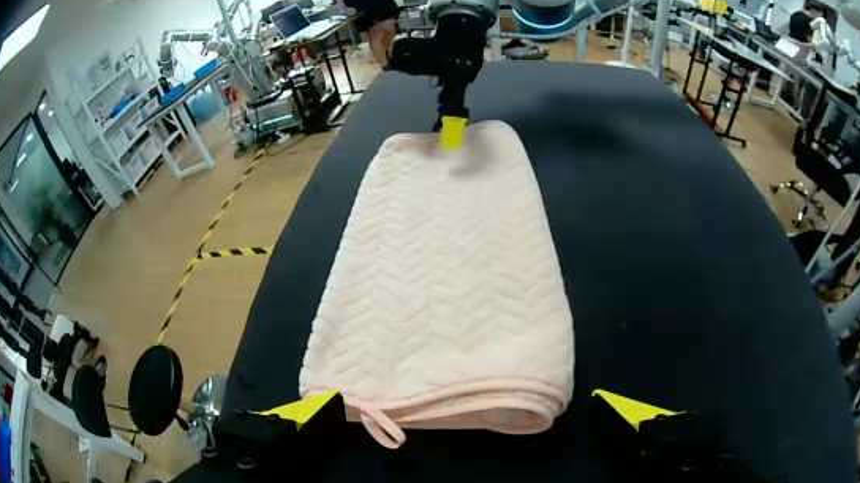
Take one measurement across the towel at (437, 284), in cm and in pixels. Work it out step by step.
Physical size ≈ 20.6 cm
Edges: (321, 297), (560, 272)
Size in the image = √((560 - 321)² + (297 - 272)²) = 240 px
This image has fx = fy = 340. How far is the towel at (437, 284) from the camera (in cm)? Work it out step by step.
Depth = focal length × physical size / size in the image = 340 × 20.6 / 240 = 29.2 cm
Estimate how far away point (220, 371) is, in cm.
104.1
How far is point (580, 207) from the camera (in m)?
0.349
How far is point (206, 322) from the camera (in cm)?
118.5
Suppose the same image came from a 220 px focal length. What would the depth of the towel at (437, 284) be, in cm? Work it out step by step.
Depth = focal length × physical size / size in the image = 220 × 20.6 / 240 = 18.9 cm
